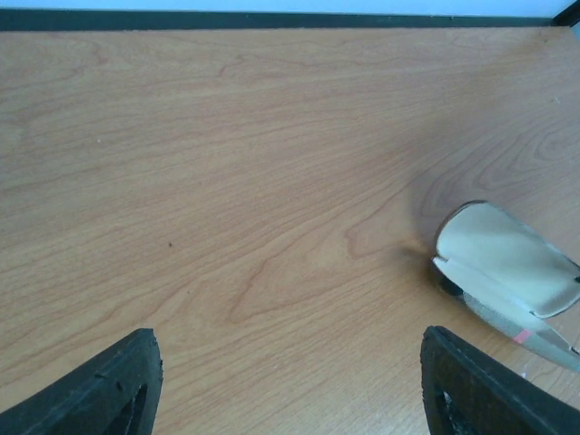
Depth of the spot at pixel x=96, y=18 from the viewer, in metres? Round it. 0.25 metres
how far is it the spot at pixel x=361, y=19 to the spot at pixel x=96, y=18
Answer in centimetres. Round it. 28 centimetres
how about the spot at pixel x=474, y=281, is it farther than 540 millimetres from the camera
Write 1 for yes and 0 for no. 0
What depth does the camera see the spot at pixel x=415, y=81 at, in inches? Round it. 15 inches
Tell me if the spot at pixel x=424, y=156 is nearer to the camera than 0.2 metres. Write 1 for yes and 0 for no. 0
